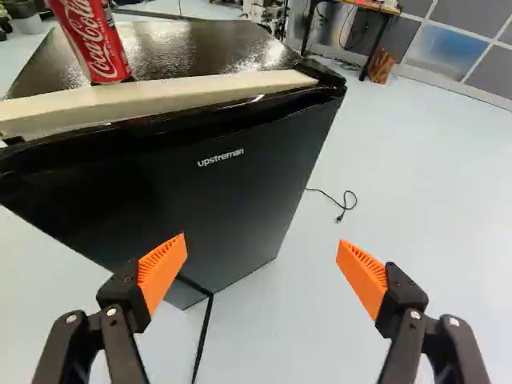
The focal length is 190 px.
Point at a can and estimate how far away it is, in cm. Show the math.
Location: (94, 39)
Edge pixels: (73, 46), (114, 24)
Apparent size = sqrt((114 - 73)^2 + (46 - 24)^2) = 47 px
Actual size ≈ 5.5 cm
Depth = focal length * actual size / apparent size = 190 * 5.5 / 47 = 22.2 cm
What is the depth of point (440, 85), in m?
2.681
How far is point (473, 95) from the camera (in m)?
2.604
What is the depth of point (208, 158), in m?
0.279
